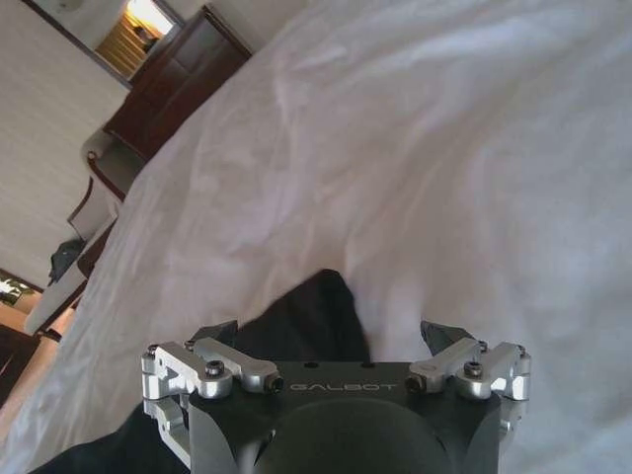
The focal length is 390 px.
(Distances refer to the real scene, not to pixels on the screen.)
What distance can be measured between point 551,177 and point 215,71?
9.562 ft

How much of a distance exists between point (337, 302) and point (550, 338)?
0.446ft

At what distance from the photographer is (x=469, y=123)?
0.296 metres

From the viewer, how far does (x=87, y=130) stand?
10.785ft

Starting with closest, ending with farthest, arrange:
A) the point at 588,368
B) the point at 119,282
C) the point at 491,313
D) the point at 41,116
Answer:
the point at 588,368
the point at 491,313
the point at 119,282
the point at 41,116

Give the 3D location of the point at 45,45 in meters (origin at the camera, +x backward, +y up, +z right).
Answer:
(-2.912, 1.483, -2.020)

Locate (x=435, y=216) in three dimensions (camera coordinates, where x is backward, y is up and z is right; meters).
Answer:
(-0.264, 0.016, 0.085)

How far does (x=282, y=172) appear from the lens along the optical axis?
50.7 centimetres

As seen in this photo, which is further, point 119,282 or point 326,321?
point 119,282

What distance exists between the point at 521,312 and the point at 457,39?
304 mm

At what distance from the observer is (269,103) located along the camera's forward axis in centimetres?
73.8

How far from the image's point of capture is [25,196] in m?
3.502

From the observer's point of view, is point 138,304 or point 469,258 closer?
point 469,258

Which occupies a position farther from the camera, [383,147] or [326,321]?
[383,147]

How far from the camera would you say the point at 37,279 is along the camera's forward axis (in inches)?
157.23

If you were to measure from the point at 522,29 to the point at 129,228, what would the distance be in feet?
3.114

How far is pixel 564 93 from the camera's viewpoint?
243 mm

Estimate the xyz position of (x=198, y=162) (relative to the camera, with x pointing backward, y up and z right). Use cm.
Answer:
(-87.2, 17.7, -25.4)

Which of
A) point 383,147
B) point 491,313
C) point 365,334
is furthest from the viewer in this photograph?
point 383,147

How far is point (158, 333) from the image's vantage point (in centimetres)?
49.1

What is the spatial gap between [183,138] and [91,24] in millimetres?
2404

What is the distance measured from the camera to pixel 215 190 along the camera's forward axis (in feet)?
2.133
